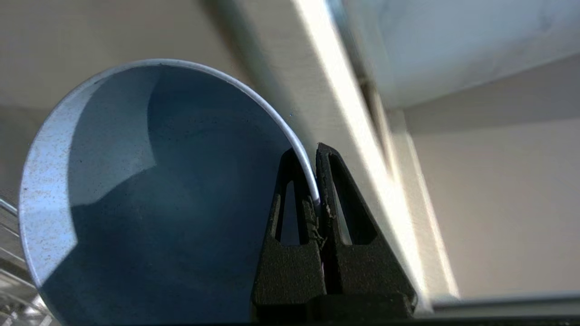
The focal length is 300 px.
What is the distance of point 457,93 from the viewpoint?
0.72 m

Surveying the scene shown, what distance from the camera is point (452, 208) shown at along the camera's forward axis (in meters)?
0.53

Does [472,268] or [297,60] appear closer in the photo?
[297,60]

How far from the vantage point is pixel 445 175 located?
581mm

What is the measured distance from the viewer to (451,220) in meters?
0.51

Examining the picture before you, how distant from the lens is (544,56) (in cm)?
65.9

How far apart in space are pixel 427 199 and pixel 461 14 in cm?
45.3

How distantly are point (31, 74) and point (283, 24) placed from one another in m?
0.27

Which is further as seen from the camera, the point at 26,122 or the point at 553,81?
the point at 553,81

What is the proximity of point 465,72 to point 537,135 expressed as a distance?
27.8 centimetres

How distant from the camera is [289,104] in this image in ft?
0.62

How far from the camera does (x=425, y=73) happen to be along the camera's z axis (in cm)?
77.5

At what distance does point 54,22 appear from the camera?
0.24 metres

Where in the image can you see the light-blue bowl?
(158, 190)

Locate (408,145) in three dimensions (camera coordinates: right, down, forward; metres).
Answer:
(0.277, -0.054, 0.682)

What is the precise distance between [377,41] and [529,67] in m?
0.35

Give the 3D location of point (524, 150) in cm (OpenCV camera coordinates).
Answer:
(43.2, -3.3, 53.2)

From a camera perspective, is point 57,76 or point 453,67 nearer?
point 57,76
